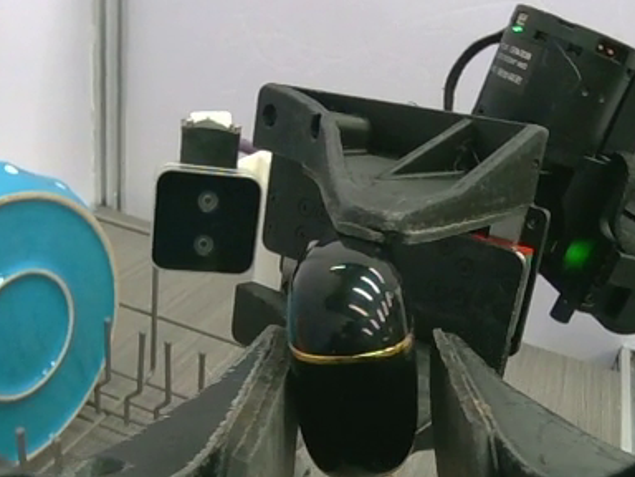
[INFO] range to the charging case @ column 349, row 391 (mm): 114
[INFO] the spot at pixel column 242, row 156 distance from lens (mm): 277
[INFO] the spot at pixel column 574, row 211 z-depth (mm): 285
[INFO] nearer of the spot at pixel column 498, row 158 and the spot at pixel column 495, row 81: spot at pixel column 498, row 158
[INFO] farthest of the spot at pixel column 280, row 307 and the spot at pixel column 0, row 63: spot at pixel column 0, row 63
